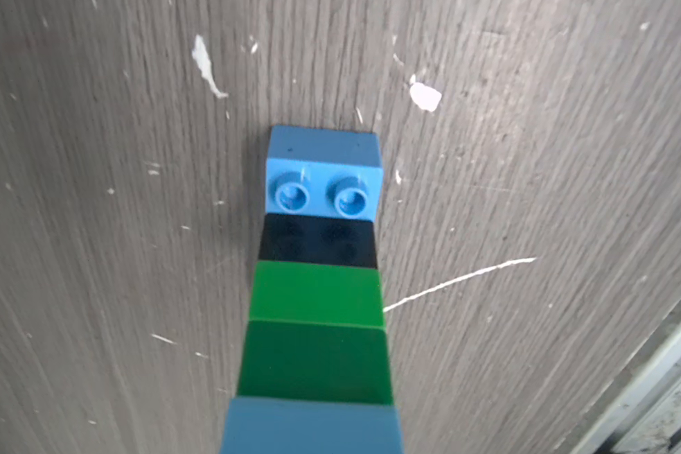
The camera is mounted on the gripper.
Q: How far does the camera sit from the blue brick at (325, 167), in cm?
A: 12.3
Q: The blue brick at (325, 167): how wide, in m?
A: 0.031
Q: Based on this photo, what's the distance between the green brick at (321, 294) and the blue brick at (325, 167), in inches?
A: 1.3
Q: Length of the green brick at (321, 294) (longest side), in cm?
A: 3.1
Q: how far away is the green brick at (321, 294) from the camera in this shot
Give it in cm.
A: 11.2
